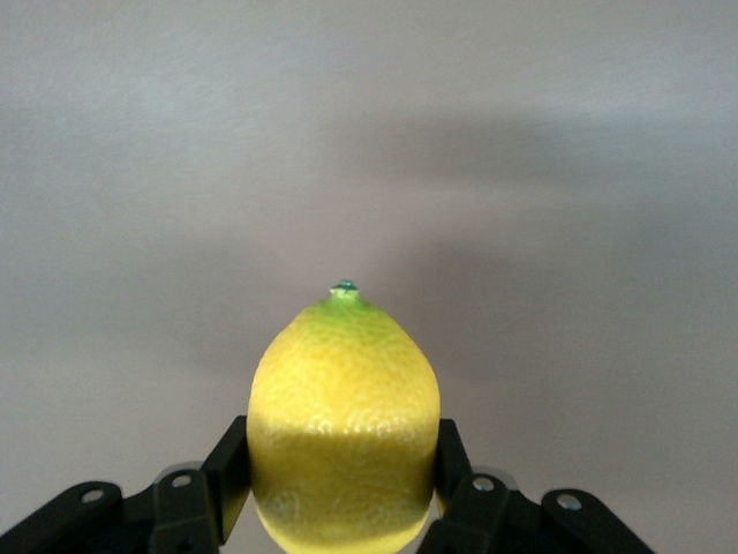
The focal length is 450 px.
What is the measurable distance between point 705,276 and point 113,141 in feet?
1.147

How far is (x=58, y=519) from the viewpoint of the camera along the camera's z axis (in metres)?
0.096

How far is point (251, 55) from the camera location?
0.226m

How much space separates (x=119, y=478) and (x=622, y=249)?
1.195 feet

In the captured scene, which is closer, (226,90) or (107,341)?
(226,90)

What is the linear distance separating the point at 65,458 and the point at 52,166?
19.9 centimetres

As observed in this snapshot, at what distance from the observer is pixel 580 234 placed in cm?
25.9

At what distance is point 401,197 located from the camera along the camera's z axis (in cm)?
25.1

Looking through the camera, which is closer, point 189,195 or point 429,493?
point 429,493

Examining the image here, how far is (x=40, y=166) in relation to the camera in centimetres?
24.2

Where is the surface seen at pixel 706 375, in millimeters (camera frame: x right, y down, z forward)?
(219, 61, 290)

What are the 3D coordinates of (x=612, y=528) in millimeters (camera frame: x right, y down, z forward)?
(52, 53, 96)

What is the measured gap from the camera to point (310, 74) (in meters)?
0.229

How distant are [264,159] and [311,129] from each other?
0.100ft

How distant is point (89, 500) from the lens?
10.2 centimetres

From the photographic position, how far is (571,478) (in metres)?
0.316

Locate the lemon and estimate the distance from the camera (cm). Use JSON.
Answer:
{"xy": [345, 428], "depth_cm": 11.8}

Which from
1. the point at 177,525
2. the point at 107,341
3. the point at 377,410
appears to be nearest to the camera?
the point at 177,525
